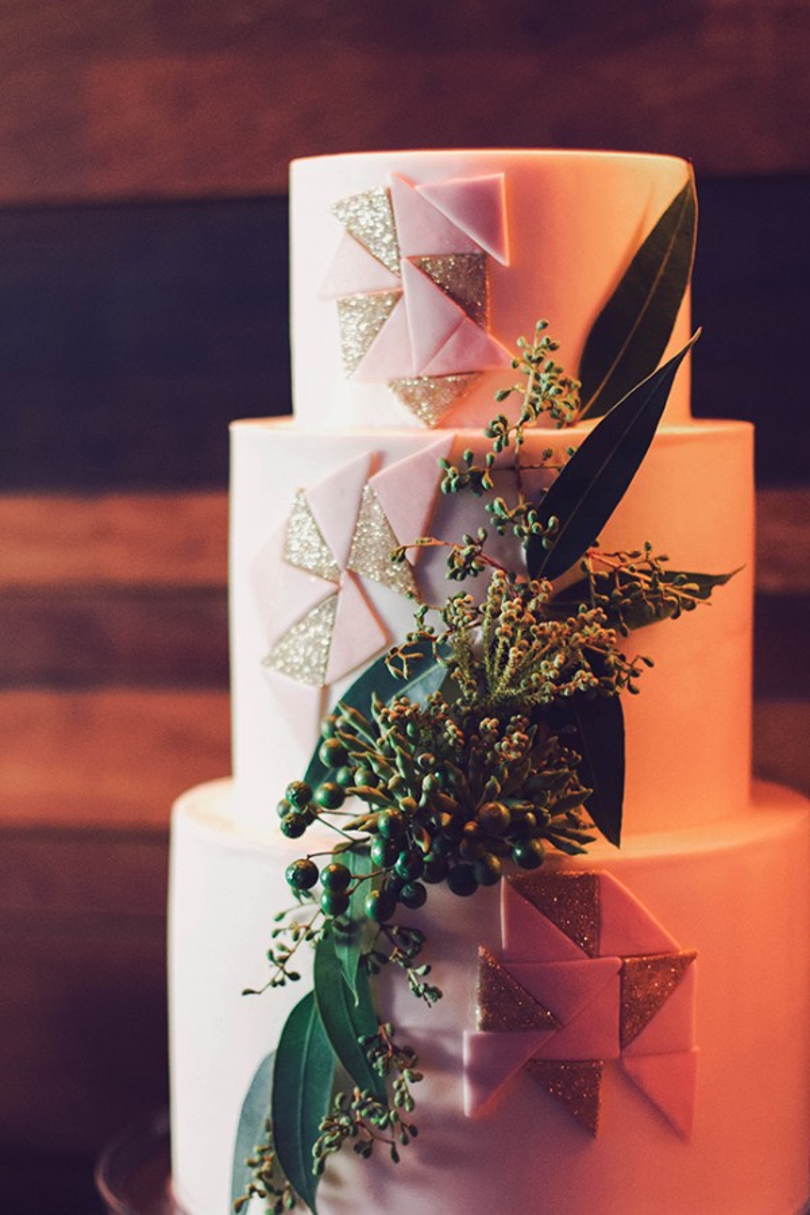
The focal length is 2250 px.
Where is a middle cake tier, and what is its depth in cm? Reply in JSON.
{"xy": [373, 598], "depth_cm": 86.4}
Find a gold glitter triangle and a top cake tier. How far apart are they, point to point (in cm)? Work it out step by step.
Gold glitter triangle: at (378, 548), depth ≈ 86.1 cm
Top cake tier: at (458, 274), depth ≈ 86.2 cm
Gap in the image plane ≈ 10.9 cm
Depth gap = 86.2 - 86.1 = 0.1 cm
Distance = √(gap in the image plane² + depth gap²) = √(10.9² + 0.1²) = 10.9 cm
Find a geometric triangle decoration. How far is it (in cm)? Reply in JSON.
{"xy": [583, 999], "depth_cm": 84.8}
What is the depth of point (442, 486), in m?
0.841
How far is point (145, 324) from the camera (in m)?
1.139
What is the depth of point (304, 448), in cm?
87.5
